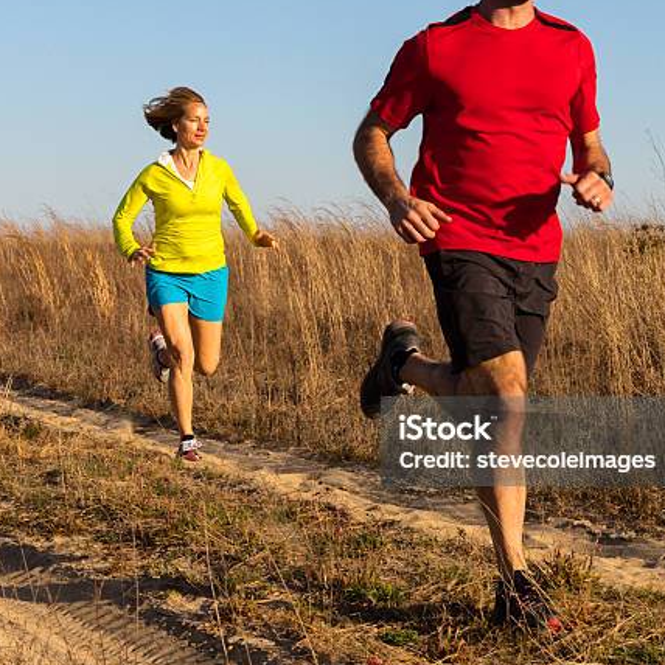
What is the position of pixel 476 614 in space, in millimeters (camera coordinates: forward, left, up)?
(3722, -467, -916)

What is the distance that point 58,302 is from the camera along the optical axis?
12.6m

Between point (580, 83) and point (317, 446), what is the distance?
3424 mm

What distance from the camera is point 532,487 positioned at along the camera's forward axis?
565 cm

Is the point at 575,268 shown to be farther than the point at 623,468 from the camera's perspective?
Yes

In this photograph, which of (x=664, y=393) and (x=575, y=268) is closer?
(x=664, y=393)

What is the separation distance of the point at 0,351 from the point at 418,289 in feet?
13.0

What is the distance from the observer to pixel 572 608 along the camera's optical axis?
353 centimetres

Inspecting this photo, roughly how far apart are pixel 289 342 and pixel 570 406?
3148 millimetres

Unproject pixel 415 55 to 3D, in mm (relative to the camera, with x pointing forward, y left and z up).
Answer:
(3546, -264, 880)

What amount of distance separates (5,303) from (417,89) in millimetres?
10217

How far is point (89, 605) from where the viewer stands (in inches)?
164

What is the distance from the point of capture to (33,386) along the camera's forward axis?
9.23 m

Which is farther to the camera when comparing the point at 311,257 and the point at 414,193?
the point at 311,257

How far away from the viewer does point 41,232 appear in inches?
644

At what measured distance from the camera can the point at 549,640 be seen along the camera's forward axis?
11.1ft

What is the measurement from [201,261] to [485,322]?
3172mm

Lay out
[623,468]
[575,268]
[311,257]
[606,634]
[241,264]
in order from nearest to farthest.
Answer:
[606,634] < [623,468] < [575,268] < [311,257] < [241,264]

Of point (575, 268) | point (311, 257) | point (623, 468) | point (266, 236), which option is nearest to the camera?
point (623, 468)

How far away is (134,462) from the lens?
613cm

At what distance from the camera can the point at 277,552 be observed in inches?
177

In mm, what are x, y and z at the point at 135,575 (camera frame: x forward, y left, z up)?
(4320, 751, -928)

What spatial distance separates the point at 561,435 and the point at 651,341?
1.01m
